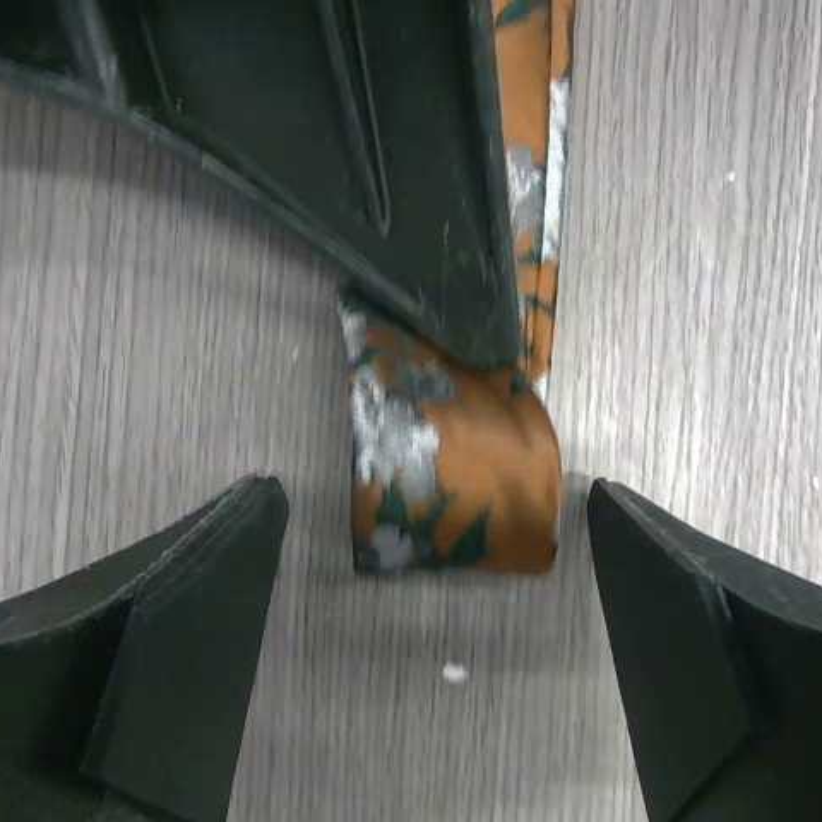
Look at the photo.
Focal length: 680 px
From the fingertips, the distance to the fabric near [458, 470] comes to 2 cm.
